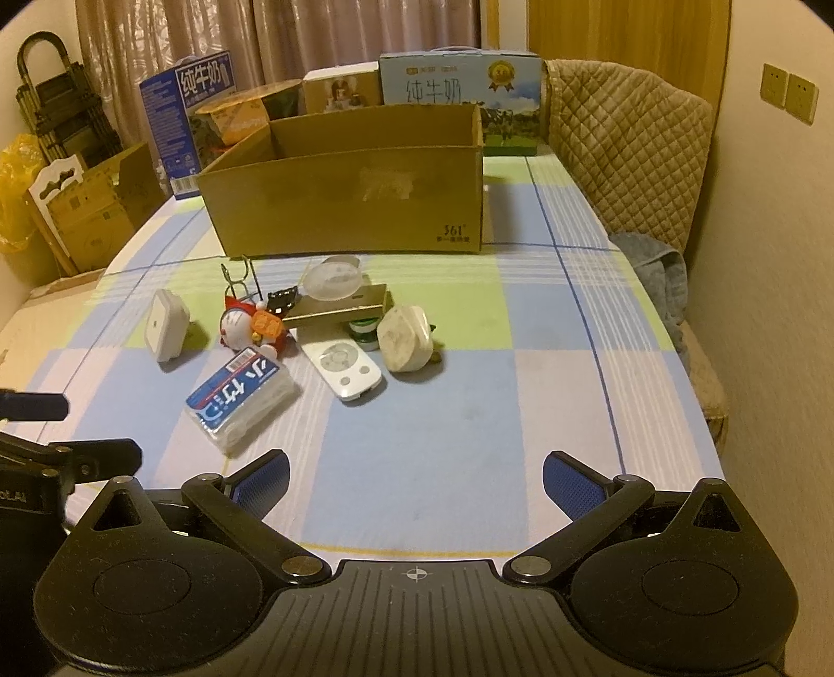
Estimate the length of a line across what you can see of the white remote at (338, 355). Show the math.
Real size ≈ 3.9 cm
Endpoints: (319, 371), (355, 342)
Apparent size = sqrt((355 - 319)^2 + (371 - 342)^2) = 46 px
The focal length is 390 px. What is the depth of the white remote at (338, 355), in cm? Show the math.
Depth = focal length * real size / apparent size = 390 * 3.9 / 46 = 33.1 cm
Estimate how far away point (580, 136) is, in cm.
64.6
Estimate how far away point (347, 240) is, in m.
0.43
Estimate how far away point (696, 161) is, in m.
0.62
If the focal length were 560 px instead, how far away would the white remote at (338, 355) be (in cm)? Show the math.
Depth = focal length * real size / apparent size = 560 * 3.9 / 46 = 47.5 cm
